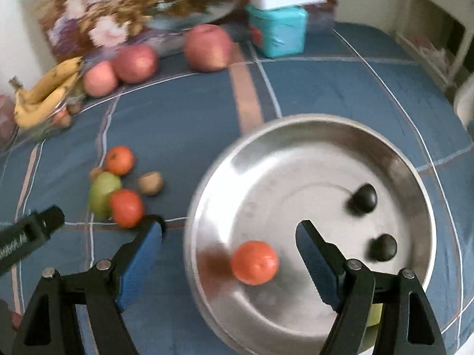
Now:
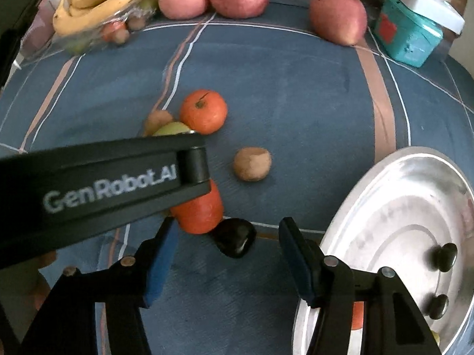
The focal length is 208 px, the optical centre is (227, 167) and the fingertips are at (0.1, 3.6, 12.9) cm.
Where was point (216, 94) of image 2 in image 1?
[123, 146]
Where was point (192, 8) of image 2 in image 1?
[107, 86]
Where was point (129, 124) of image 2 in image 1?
[81, 182]
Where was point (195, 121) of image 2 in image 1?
[113, 168]
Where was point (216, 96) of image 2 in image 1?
[123, 147]
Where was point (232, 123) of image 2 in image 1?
[140, 161]
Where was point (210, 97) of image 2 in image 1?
[120, 150]
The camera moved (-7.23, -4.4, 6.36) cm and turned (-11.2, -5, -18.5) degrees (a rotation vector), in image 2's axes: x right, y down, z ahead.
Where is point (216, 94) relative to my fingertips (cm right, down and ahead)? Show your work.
In image 1: (123, 146)
Lens distortion: too large to triangulate
Estimated depth ~ 15.0 cm
Right of the camera ~ -0.8 cm
Down from the camera ~ -5.5 cm
Offset = (right, down, depth) - fingertips = (-0.8, -5.5, 15.0) - (0.1, 3.6, 12.9) = (-0.9, -9.1, 2.1) cm
Between the fingers? no
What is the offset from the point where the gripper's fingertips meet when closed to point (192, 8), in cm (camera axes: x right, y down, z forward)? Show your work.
In image 1: (107, 86)
Lens distortion: too large to triangulate
Estimated depth ~ 21.0 cm
Right of the camera ~ -4.6 cm
Down from the camera ~ -20.9 cm
Offset = (right, down, depth) - fingertips = (-4.6, -20.9, 21.0) - (0.1, 3.6, 12.9) = (-4.7, -24.5, 8.1) cm
Between the fingers? no
